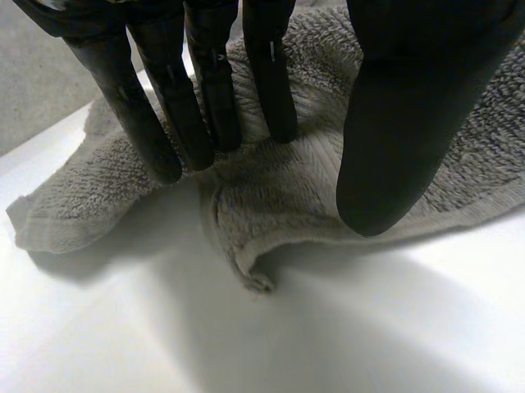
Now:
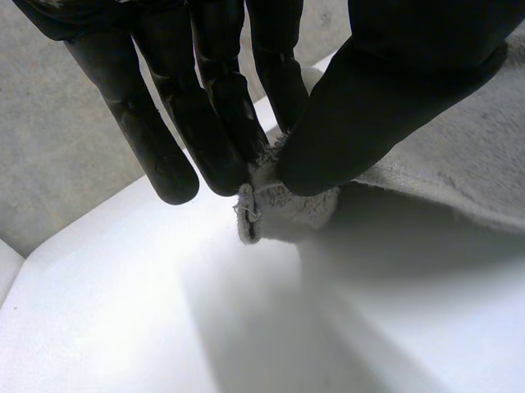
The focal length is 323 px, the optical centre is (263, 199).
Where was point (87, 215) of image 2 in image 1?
out of view
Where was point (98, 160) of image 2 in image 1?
out of view
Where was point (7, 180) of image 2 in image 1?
out of view
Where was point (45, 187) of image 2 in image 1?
out of view
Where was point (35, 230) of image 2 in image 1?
out of view
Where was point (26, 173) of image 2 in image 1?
out of view
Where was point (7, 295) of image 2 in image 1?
out of view
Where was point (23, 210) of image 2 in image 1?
out of view
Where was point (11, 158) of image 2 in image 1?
out of view
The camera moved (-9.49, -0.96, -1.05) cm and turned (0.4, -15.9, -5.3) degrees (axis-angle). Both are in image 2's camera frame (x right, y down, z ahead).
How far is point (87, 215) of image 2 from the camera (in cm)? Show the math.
In image 1: out of view, so can't triangulate
Depth ~ 61.0 cm
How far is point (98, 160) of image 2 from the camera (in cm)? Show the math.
In image 1: out of view, so can't triangulate
Depth ~ 60.8 cm
